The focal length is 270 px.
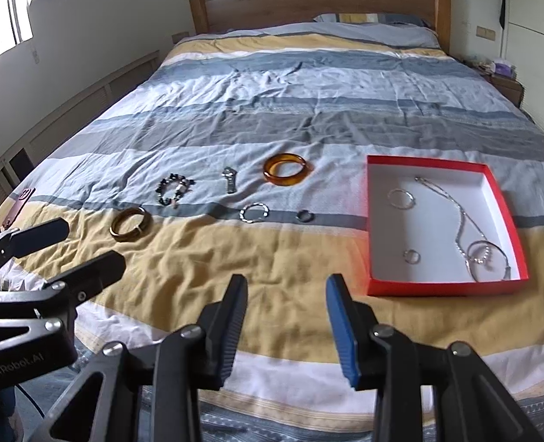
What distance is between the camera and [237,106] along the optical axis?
0.674 m

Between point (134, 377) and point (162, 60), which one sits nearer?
point (134, 377)

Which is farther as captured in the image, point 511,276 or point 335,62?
point 335,62

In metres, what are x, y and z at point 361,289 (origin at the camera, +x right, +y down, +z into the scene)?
(0.098, 0.077, 0.277)

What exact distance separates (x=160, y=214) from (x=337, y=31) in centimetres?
144.1

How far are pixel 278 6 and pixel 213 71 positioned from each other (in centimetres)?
89.9

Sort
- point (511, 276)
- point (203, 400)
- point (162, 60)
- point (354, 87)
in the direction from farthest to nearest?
point (162, 60)
point (354, 87)
point (511, 276)
point (203, 400)

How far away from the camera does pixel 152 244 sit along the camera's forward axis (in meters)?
0.365

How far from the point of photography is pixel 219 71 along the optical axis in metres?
1.021

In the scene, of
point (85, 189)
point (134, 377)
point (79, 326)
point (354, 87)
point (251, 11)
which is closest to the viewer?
point (134, 377)

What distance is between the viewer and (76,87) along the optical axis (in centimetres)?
119.9

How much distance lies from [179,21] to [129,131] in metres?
1.649

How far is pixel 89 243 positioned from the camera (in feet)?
1.238

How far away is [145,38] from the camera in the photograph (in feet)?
5.391

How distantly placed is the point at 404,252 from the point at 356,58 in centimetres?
99.7

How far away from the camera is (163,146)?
22.65 inches

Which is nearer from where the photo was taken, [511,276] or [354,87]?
[511,276]

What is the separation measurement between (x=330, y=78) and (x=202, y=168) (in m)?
0.576

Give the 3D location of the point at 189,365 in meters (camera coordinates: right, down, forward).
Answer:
(-0.025, 0.043, 0.069)

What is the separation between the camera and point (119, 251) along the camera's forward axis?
355 mm

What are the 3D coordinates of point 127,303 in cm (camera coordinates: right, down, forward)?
(-18.3, 10.5, 29.1)

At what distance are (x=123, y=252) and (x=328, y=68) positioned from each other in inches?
35.76

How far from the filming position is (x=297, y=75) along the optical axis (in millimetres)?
834
